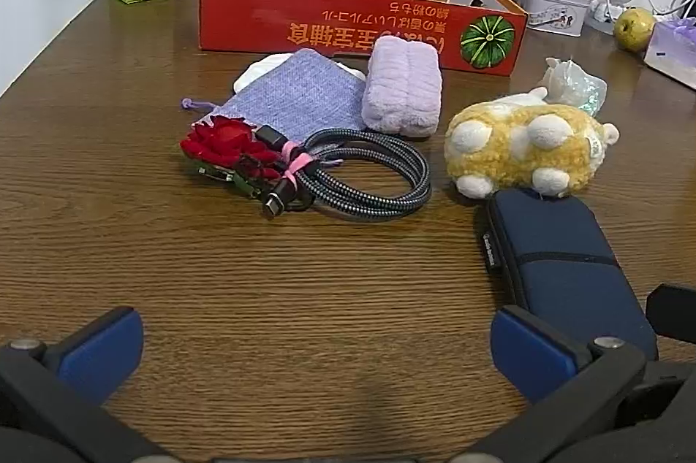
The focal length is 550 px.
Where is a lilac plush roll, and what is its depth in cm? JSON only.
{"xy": [403, 80], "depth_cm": 38.3}
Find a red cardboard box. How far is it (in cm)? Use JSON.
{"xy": [262, 1], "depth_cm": 48.8}
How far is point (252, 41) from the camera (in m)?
0.512
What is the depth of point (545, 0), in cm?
71.6
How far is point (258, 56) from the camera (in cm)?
51.2
